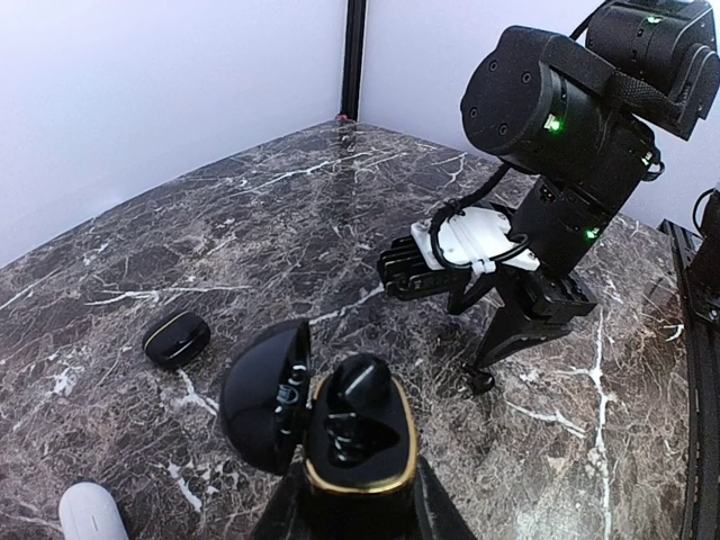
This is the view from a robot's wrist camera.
The spot at (357, 339) or the spot at (197, 169), farther from camera? spot at (197, 169)
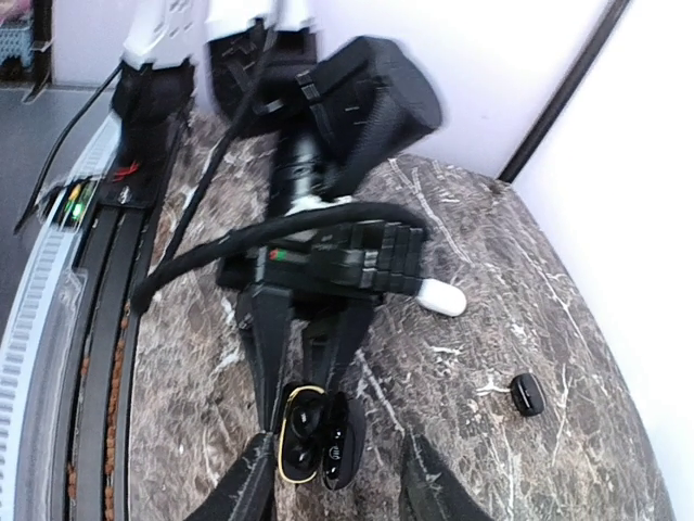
The spot at (523, 228) or the spot at (357, 267), farther from camera? spot at (523, 228)
